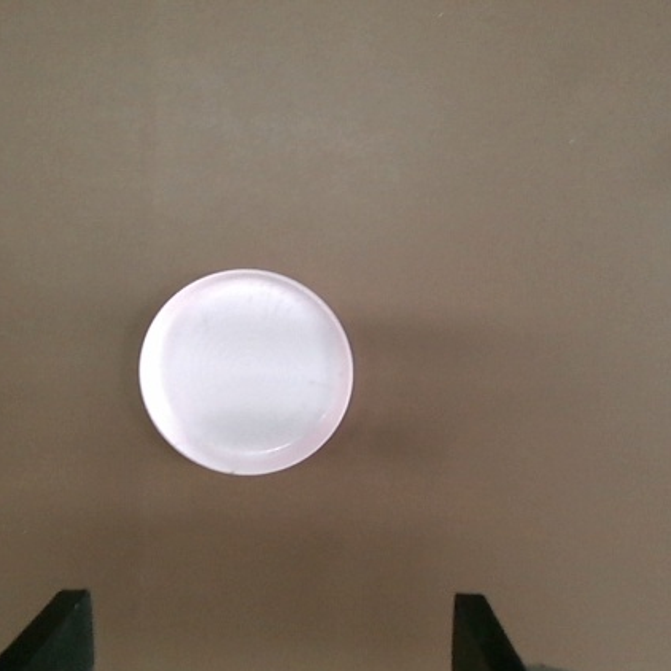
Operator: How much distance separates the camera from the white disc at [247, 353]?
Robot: 0.549 metres or so.
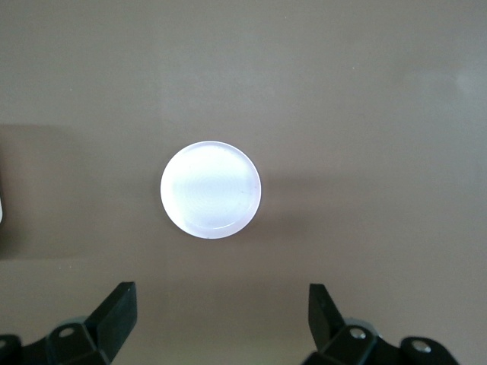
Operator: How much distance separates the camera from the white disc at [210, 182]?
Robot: 0.556 metres or so.
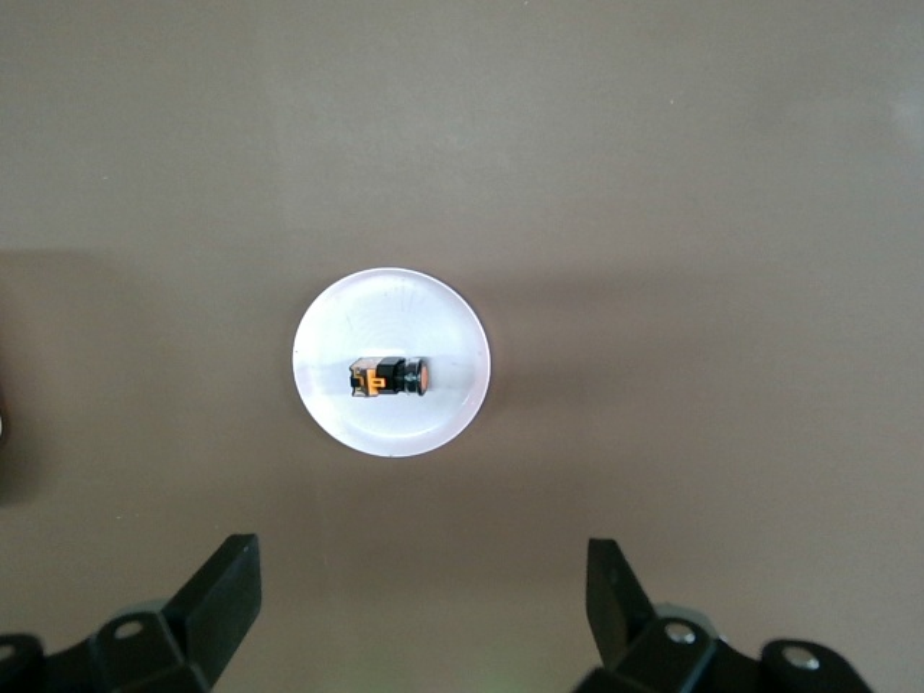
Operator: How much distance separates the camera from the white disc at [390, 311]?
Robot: 0.528 metres or so.
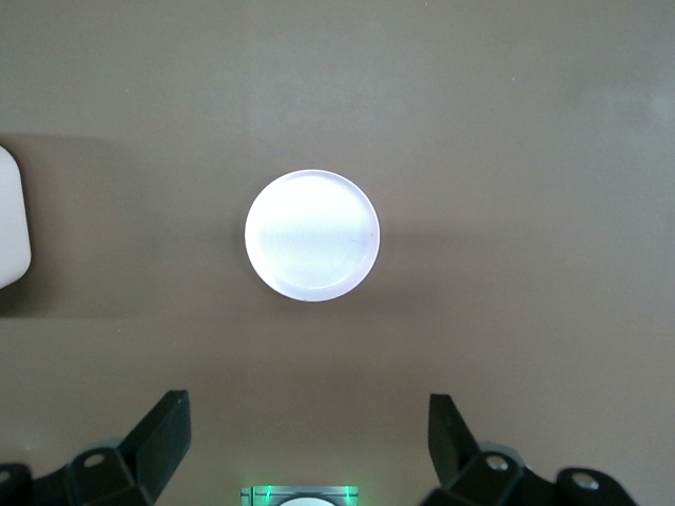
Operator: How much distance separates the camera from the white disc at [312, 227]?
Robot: 0.574 metres or so.
